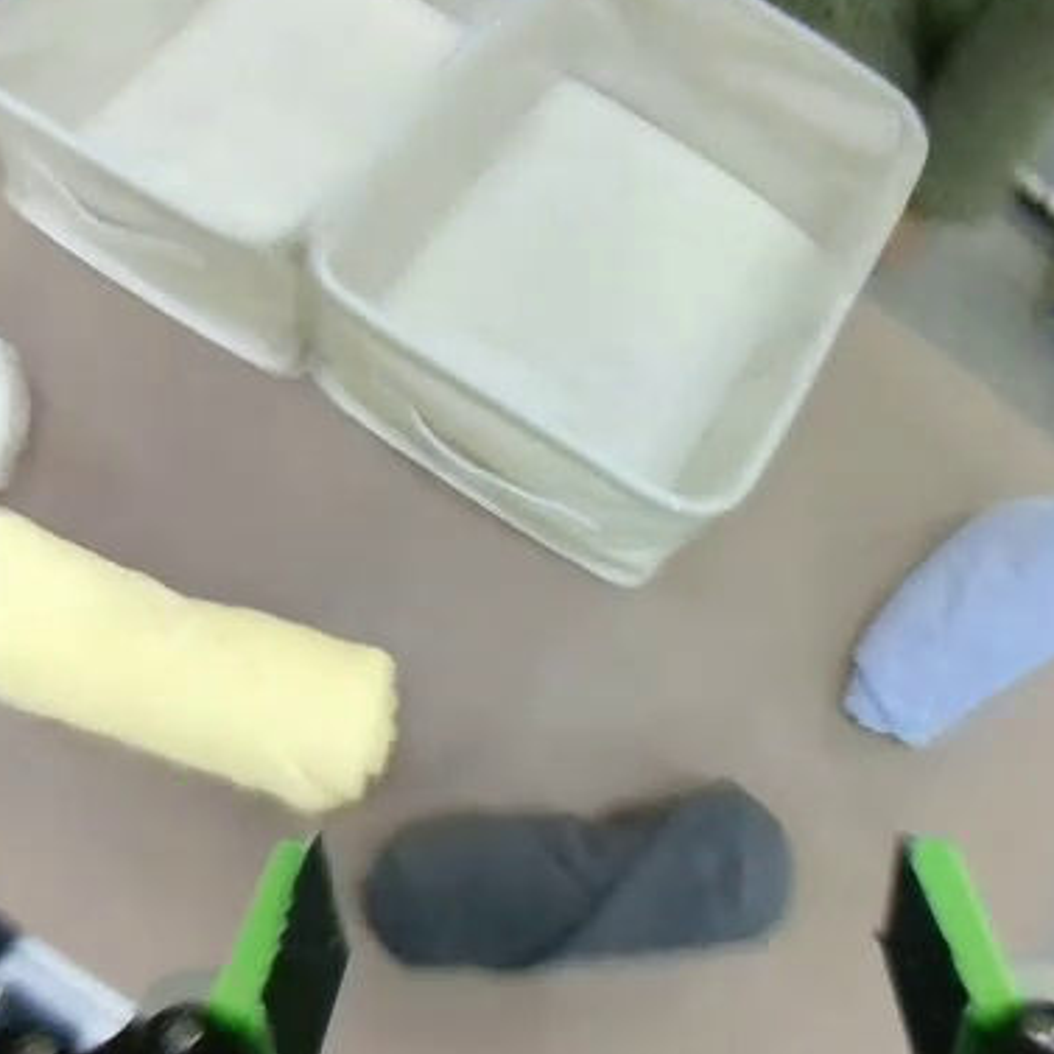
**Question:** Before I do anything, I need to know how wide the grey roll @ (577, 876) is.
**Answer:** 0.071 m

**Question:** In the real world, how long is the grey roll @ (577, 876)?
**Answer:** 0.209 m

